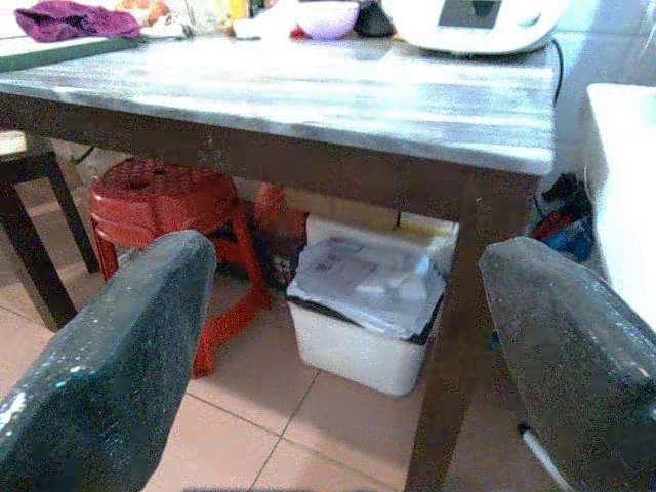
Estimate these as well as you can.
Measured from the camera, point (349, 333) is 91.8 centimeters away.
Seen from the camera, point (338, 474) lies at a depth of 86.2 centimeters.
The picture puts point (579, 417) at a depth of 6.7 centimeters.
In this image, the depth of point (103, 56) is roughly 78.3 centimeters.
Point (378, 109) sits 47.5 centimeters from the camera.
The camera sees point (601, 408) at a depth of 6.3 centimeters.
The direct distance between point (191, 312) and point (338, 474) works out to 91.2 centimeters.
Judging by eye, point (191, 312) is 8.4 centimeters from the camera.
